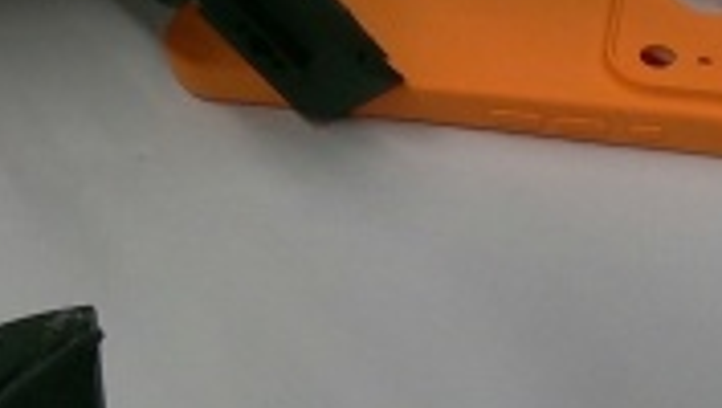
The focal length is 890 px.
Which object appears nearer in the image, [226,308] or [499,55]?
[226,308]

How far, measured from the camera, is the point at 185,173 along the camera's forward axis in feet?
0.688

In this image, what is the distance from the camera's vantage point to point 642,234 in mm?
177

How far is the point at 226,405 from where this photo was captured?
16.6cm

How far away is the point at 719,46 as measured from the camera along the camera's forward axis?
0.626 ft

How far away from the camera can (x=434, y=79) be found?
0.200m

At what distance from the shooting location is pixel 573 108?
0.190 m

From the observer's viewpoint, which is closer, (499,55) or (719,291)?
(719,291)

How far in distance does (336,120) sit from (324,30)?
3.2cm

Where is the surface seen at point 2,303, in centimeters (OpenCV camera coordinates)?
(-7.4, 2.1, 19.2)

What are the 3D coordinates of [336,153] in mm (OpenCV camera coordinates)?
(-5, -11, 207)

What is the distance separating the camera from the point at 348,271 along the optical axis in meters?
0.183

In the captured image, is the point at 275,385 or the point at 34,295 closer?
the point at 275,385

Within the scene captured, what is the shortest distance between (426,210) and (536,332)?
0.039 metres

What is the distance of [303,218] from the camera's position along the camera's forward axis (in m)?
0.195

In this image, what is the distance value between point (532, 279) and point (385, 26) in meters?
0.076

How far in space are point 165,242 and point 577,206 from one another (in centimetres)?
8.9

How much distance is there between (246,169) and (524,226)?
66 millimetres

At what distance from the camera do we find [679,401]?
0.494 feet

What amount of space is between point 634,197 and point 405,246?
0.049 m

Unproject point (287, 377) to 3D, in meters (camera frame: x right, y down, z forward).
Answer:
(-0.014, 0.033, 0.168)
